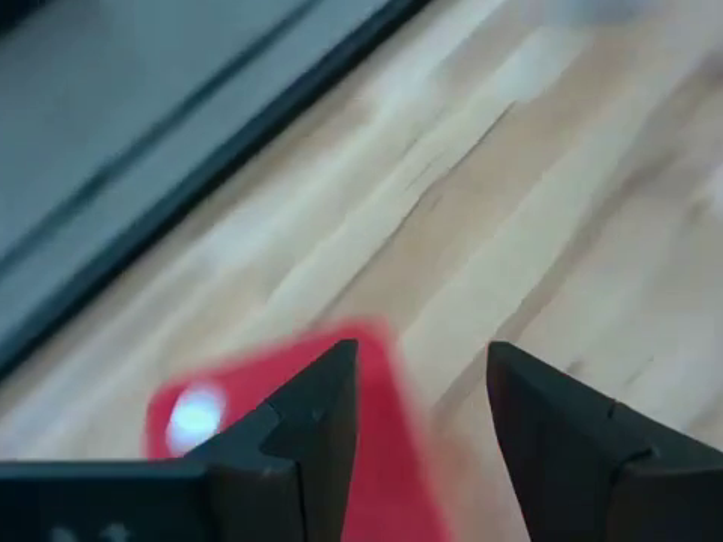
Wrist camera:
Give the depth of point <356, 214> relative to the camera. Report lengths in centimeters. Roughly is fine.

It's 35 centimeters away.

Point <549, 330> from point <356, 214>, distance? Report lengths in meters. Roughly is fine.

My estimate is 0.15 meters.

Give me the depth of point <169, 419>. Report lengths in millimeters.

241 millimeters.

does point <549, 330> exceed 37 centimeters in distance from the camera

no

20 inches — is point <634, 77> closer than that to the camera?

yes

